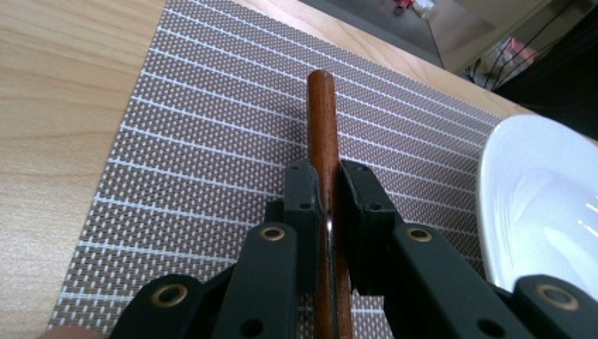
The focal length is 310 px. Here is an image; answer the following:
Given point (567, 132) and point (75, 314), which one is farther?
point (567, 132)

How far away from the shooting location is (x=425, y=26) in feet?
6.32

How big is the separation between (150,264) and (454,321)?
78 millimetres

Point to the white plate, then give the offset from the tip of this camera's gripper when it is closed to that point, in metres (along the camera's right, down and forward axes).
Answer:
(508, 191), offset (0.086, 0.002, 0.026)

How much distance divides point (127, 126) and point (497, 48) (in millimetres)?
2233

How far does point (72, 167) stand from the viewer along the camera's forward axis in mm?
90

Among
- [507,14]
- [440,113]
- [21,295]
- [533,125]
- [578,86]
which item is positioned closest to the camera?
[21,295]

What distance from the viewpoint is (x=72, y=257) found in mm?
80

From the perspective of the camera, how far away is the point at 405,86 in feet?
0.63

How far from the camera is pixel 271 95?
5.46 inches

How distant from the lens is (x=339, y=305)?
81 millimetres

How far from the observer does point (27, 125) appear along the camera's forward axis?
90mm

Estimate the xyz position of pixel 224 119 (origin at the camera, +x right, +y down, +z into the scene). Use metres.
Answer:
(-0.029, -0.020, 0.121)

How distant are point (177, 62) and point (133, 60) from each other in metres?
0.02

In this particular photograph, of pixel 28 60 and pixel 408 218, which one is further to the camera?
pixel 408 218

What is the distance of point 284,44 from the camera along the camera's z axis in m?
0.16

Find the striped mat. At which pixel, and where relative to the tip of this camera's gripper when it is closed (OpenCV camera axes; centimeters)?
(212, 141), offset (-4.2, -1.8, 0.1)

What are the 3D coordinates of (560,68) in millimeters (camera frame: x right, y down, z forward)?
(956, -370, 1111)

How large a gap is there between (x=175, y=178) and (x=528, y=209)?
0.575ft

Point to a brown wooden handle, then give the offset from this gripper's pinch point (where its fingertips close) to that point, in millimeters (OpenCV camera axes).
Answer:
(323, 120), offset (-1, -24, -9)
